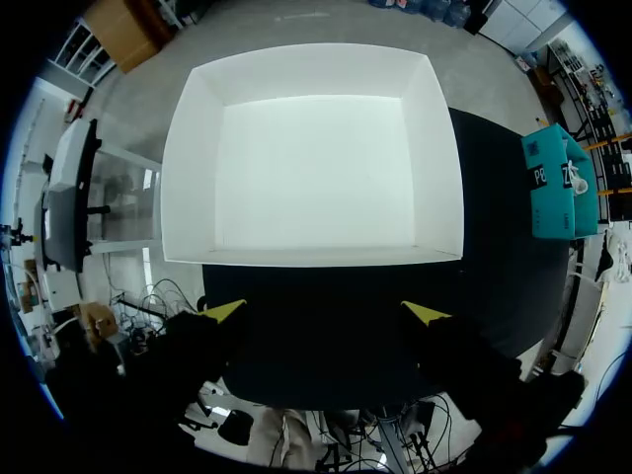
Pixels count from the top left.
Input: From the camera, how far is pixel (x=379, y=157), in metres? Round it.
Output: 0.35 metres.
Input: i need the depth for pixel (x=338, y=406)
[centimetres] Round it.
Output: 36 centimetres.
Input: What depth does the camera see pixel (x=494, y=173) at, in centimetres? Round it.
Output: 34 centimetres.
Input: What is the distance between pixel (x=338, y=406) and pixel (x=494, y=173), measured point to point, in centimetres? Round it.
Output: 66 centimetres.
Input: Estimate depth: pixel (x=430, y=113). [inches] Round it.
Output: 10 inches.
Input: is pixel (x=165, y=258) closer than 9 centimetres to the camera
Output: No.
